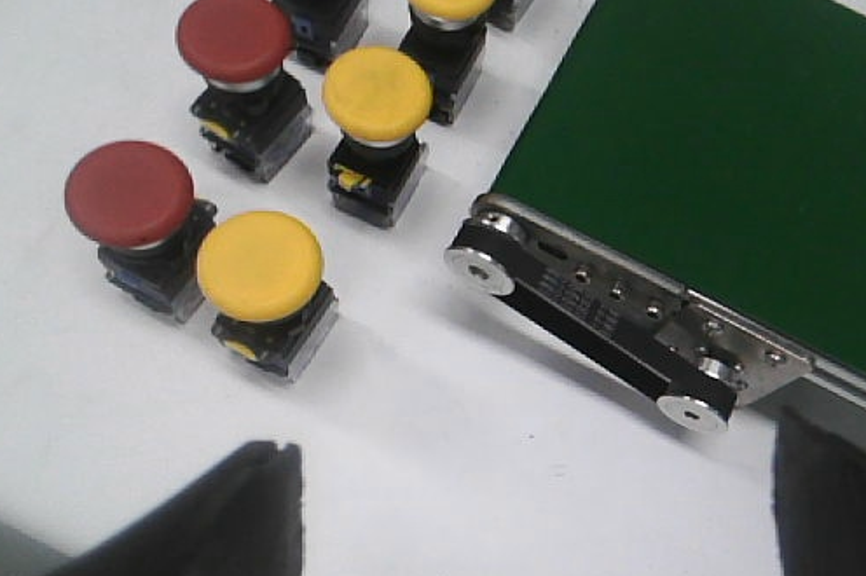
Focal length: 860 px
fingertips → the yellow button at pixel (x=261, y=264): 7in
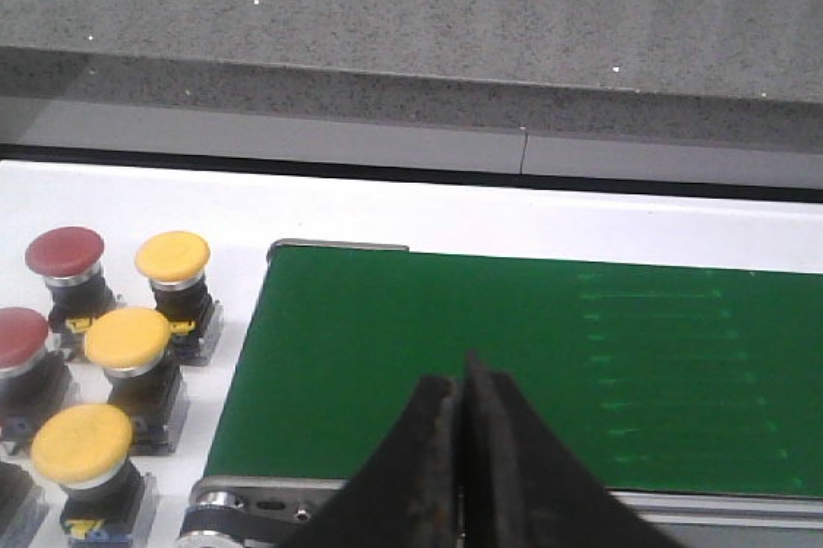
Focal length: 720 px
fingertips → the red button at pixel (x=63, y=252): 14in
